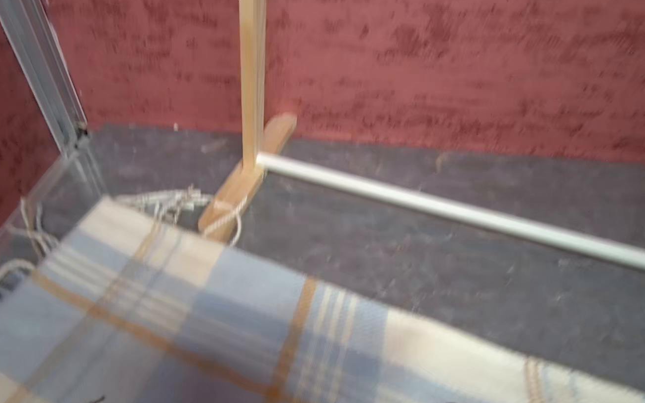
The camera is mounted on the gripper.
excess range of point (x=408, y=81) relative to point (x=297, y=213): 95 mm
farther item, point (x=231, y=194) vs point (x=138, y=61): point (x=138, y=61)
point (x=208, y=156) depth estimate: 378 mm
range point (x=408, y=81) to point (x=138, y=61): 324 mm
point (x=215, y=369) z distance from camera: 207 mm
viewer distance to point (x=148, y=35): 372 mm
